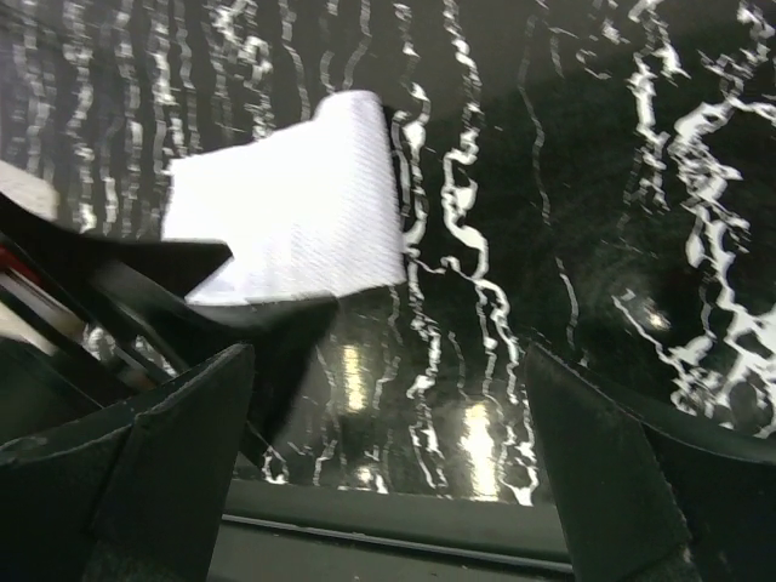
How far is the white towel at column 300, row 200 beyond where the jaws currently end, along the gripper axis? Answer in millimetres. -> 215
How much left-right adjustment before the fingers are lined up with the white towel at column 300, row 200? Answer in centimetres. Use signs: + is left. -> +7.0
